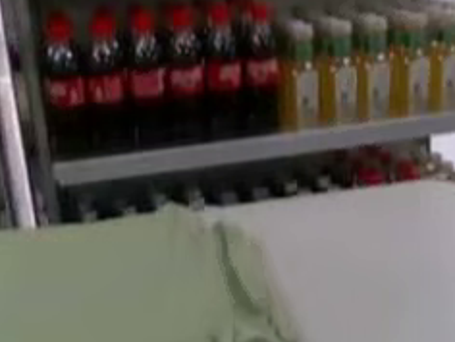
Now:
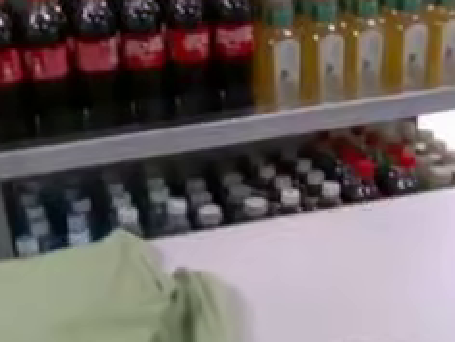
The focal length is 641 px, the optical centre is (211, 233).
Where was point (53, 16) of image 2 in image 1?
[112, 51]
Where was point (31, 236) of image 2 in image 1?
hidden
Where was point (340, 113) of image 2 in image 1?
[353, 134]
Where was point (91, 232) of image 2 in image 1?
hidden
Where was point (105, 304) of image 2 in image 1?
[157, 245]
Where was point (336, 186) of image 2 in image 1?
hidden
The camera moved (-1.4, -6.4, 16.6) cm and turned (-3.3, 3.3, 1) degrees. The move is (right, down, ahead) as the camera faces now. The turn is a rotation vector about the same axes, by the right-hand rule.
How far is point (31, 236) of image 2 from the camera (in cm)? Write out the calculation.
In image 1: hidden, so can't triangulate
Depth ≈ 104.5 cm
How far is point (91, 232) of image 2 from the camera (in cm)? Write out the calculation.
In image 1: hidden, so can't triangulate
Depth ≈ 107.4 cm
